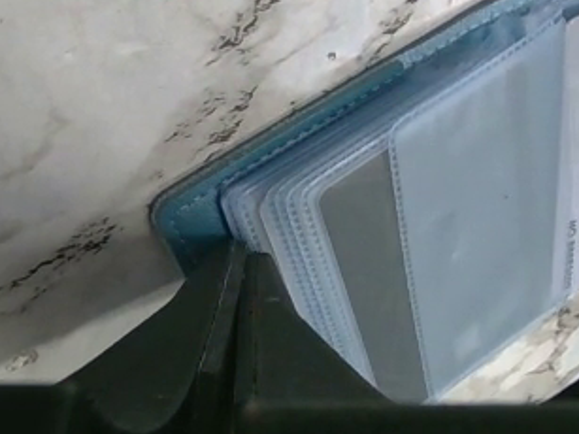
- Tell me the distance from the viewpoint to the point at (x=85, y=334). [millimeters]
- 145 millimeters.
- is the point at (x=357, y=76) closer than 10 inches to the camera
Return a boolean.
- True
